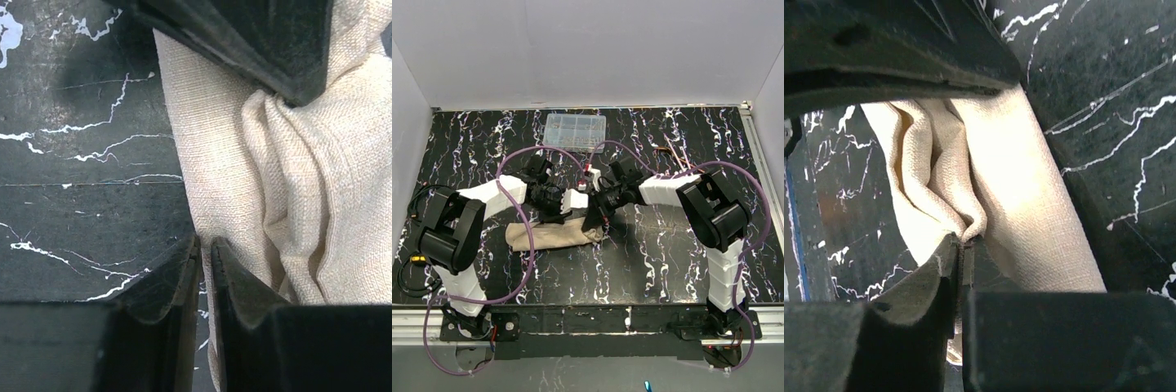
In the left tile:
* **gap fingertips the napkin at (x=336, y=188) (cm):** 6.0
